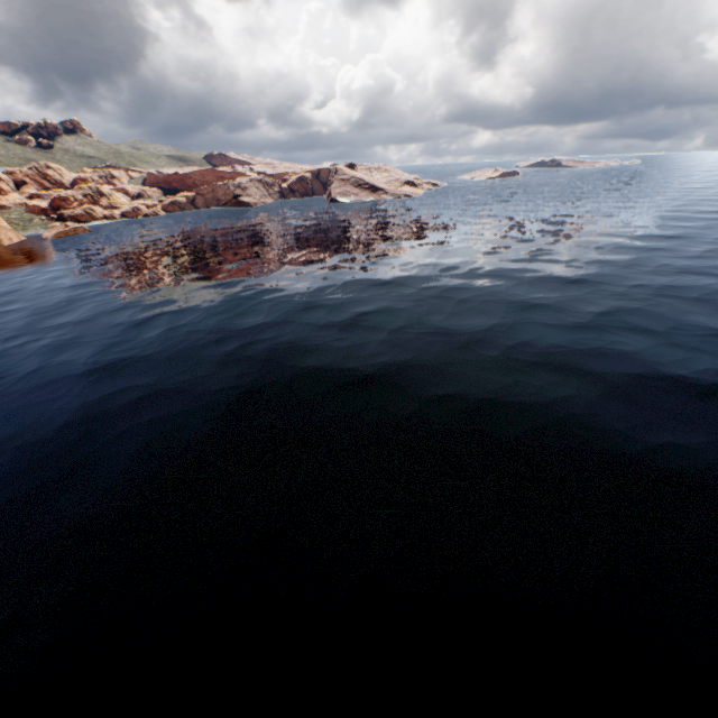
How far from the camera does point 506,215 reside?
7525cm

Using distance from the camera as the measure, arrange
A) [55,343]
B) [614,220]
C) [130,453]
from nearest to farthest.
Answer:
[130,453] < [55,343] < [614,220]

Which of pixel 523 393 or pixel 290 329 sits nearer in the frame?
pixel 523 393

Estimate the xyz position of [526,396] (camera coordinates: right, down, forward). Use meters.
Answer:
(9.65, 2.16, 20.66)

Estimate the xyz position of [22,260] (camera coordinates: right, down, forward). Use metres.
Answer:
(-57.94, -16.93, 61.91)

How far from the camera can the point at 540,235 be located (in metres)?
57.6

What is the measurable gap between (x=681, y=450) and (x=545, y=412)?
570cm

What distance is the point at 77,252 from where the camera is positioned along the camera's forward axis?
65312 millimetres

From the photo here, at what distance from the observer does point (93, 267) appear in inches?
2152

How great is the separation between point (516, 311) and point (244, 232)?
61543mm

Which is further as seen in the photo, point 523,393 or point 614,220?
point 614,220

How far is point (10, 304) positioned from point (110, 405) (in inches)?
1263

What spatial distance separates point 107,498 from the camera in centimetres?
1587

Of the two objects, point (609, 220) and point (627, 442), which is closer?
point (627, 442)

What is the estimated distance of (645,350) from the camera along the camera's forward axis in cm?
2441

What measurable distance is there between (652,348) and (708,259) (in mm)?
28378

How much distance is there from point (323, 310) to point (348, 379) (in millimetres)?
12778

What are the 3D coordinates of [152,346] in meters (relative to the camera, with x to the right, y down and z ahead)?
(-16.87, -1.05, 29.27)

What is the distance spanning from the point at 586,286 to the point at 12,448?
1812 inches

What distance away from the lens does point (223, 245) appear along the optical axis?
211 ft

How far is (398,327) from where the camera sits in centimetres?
2992

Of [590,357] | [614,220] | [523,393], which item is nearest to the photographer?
[523,393]

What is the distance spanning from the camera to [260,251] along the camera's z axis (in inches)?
2283
